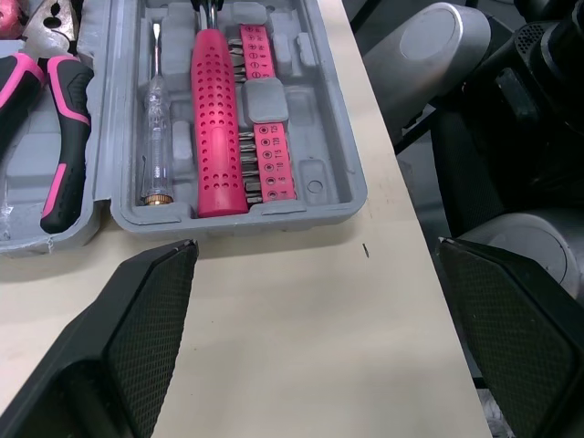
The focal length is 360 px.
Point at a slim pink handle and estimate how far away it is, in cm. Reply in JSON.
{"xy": [222, 192], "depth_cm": 16.3}
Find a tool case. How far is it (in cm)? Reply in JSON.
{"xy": [303, 98], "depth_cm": 20.7}
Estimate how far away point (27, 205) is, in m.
0.160
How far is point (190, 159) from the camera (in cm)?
17.7
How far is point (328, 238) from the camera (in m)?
0.173
